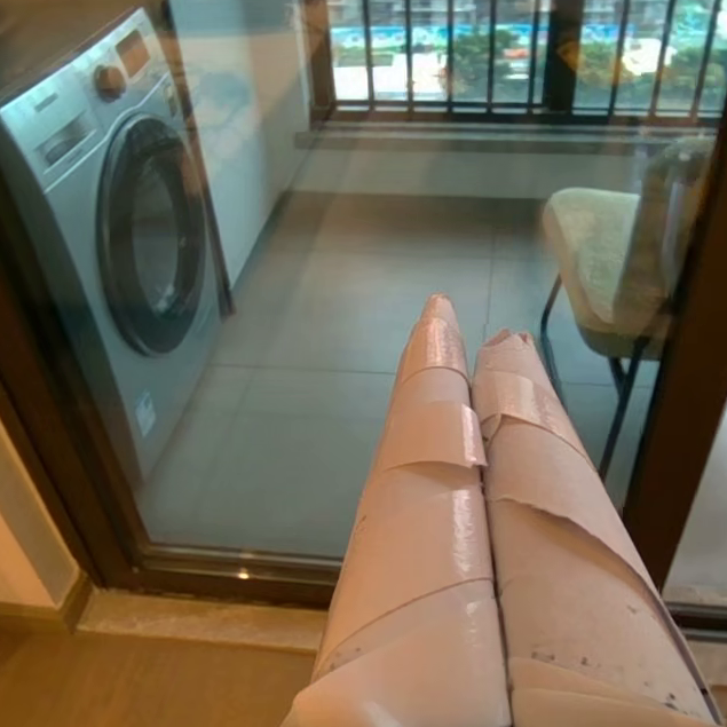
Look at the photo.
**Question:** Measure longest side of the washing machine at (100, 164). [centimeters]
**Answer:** About 47.6 cm

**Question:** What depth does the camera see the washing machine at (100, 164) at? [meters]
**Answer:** About 0.848 m

